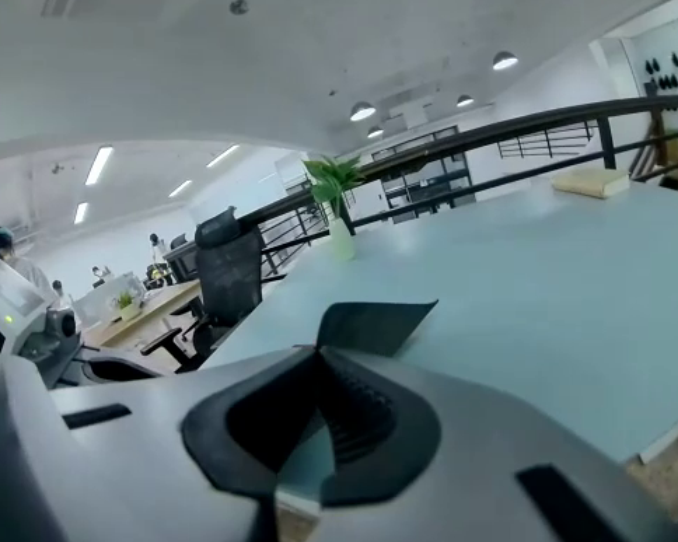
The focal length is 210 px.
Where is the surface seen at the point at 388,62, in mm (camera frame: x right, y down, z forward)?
(1187, -4399, 3208)

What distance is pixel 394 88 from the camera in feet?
14.633

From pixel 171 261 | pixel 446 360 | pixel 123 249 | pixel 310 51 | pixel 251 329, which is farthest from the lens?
pixel 123 249

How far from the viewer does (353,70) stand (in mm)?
3256

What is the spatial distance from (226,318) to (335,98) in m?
5.541

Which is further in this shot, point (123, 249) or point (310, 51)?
point (123, 249)

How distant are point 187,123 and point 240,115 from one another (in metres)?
1.018

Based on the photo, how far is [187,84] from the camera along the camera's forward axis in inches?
57.41

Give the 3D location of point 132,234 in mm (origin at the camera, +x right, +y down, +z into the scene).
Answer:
(-5738, -848, 4258)

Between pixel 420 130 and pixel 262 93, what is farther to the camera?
pixel 420 130

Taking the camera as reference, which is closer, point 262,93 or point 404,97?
point 262,93

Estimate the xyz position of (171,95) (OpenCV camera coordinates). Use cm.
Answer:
(-172.9, -178.5, 133.9)

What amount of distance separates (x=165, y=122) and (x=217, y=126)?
2.490 feet

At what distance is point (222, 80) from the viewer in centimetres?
189.3

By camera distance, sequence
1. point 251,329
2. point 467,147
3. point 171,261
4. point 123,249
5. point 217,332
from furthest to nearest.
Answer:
point 123,249, point 171,261, point 217,332, point 467,147, point 251,329

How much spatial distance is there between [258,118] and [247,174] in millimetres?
2697

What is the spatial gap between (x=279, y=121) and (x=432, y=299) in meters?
4.310

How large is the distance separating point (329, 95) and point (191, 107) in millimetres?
3593

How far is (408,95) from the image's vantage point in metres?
4.842

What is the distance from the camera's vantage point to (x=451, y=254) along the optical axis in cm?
42.7

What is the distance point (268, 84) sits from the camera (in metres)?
2.802

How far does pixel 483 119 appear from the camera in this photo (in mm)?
5110

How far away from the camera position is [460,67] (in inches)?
147.93
